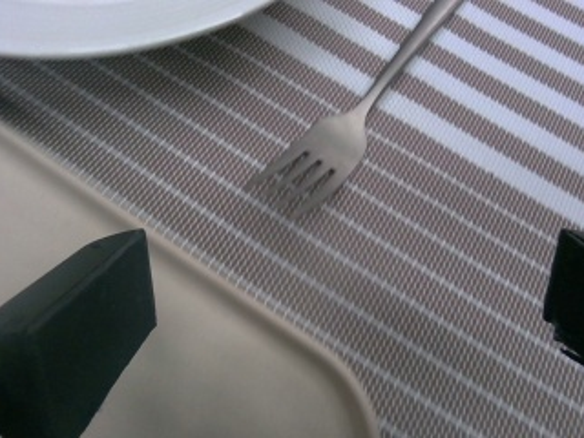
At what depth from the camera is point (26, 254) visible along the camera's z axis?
0.127 meters

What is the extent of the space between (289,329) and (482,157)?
103 mm

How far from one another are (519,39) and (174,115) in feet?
0.511

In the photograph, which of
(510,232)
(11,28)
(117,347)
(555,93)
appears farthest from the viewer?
(555,93)

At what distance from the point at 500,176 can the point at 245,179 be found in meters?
0.099

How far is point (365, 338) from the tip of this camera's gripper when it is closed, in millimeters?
38

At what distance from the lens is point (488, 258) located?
14.0cm

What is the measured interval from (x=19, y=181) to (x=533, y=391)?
18.3 cm

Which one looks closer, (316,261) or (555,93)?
(316,261)

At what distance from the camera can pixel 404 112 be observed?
157 millimetres

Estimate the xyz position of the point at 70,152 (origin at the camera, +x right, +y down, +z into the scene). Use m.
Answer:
(-0.077, -0.023, 0.141)

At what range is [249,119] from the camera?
15.1 cm

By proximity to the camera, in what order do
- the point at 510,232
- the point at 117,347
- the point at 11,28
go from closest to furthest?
the point at 117,347, the point at 11,28, the point at 510,232

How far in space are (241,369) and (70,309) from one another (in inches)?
2.65

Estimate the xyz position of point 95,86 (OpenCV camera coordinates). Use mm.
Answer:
(-73, -49, 150)

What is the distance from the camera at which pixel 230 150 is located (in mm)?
146

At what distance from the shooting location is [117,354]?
0.076 meters

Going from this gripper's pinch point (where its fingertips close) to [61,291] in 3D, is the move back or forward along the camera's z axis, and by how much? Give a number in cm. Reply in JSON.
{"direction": "back", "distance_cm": 4.8}

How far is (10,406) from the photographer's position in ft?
0.187

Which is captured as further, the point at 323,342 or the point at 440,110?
the point at 440,110

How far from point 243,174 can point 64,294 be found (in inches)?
3.42

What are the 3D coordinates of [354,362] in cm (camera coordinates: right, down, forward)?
(2.0, 4.6, 12.6)

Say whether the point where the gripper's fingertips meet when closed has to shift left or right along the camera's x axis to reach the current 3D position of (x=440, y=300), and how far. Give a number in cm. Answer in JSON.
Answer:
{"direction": "right", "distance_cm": 3.7}

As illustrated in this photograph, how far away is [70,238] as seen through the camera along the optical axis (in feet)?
0.423

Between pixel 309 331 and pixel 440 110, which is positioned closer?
pixel 309 331

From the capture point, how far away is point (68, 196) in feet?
0.429

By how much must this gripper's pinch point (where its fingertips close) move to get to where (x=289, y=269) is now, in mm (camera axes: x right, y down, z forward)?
(-15, 10, 22)
